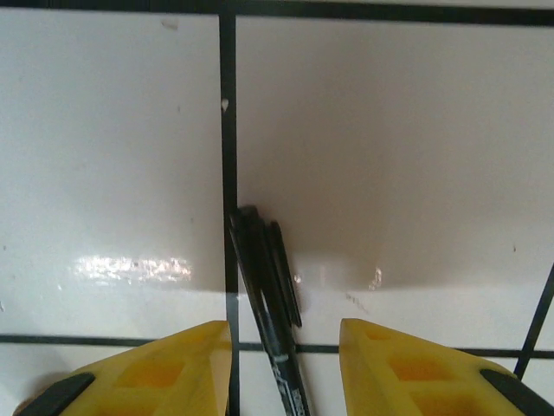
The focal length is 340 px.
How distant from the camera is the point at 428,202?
0.096m

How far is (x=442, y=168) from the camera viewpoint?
9.3cm

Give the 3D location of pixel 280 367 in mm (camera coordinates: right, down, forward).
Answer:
(1, 51, 110)

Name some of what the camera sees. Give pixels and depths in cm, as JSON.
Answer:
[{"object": "pen", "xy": [264, 261], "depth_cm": 9.9}]

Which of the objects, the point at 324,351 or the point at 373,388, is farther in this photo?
the point at 324,351

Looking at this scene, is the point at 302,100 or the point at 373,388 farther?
the point at 302,100

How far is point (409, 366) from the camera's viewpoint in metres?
0.070

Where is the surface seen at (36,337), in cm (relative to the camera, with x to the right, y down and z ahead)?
(-8.1, 4.2, 11.4)

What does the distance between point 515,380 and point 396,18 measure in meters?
0.079

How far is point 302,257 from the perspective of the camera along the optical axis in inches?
4.05

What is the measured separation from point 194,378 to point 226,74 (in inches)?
2.70

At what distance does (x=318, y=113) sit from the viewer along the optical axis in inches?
3.45

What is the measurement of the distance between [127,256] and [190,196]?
0.028 m

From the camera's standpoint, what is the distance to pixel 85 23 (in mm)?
81

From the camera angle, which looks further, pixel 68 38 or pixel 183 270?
pixel 183 270

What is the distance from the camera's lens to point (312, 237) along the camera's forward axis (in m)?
0.100

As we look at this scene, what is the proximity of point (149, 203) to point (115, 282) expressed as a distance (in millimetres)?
30

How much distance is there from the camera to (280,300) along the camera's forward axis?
0.341 ft
